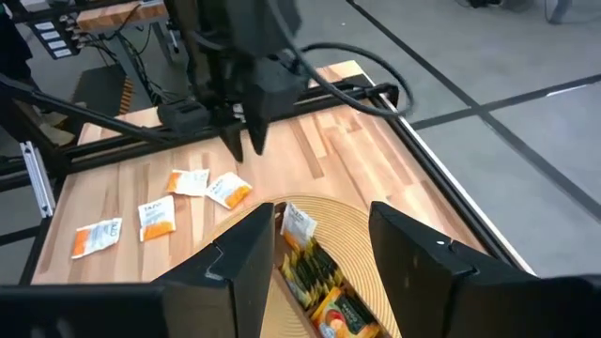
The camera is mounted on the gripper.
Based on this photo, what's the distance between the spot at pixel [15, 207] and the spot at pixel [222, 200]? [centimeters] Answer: I'd say 191.5 cm.
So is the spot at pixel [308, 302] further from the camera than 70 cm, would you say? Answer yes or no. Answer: no
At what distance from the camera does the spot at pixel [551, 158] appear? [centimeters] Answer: 163.9 cm from the camera.
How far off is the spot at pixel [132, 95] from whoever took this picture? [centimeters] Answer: Looks like 227.3 cm.
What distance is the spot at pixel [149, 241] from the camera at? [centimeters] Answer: 54.2 cm or so.
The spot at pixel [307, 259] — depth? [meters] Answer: Its depth is about 0.410 m.
